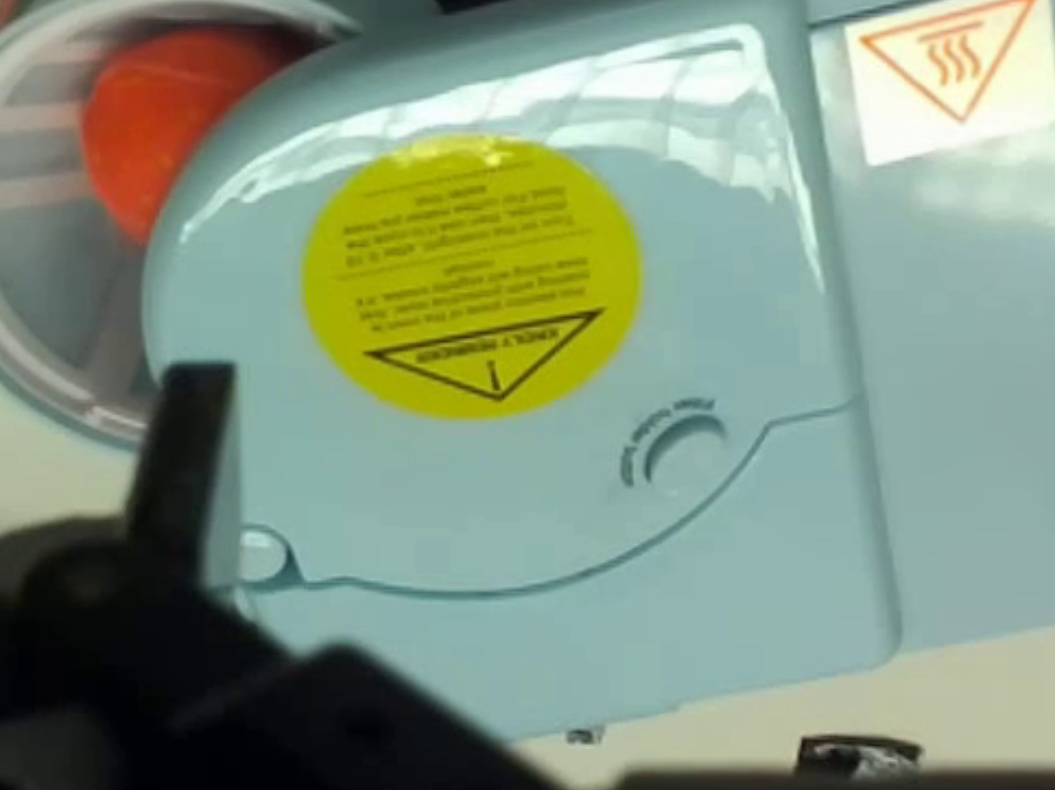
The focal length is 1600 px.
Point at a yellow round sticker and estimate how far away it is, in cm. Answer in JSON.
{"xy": [477, 243], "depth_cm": 30.3}
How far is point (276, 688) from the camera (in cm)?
9.7
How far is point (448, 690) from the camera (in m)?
0.36
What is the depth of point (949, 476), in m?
0.34
